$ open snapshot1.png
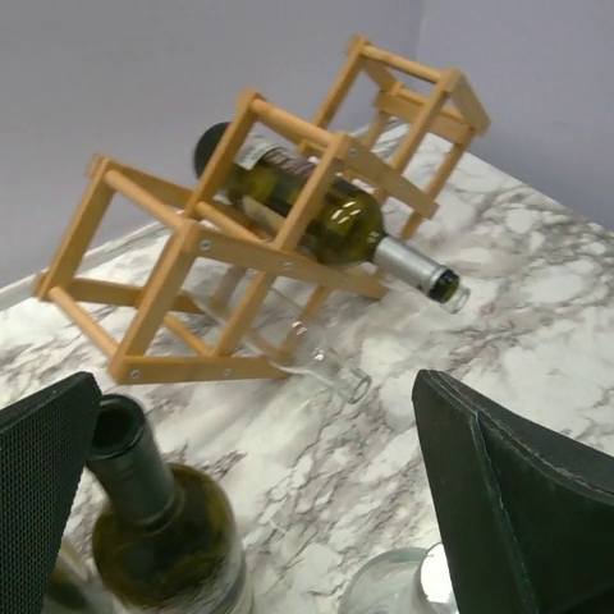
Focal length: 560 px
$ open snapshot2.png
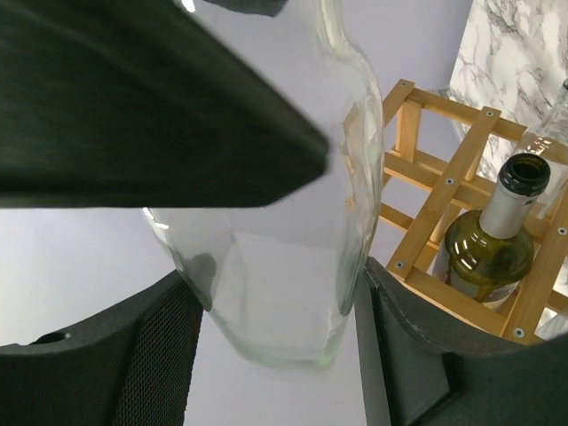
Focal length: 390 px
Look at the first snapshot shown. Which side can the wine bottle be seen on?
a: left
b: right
a

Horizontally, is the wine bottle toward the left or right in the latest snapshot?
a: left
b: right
b

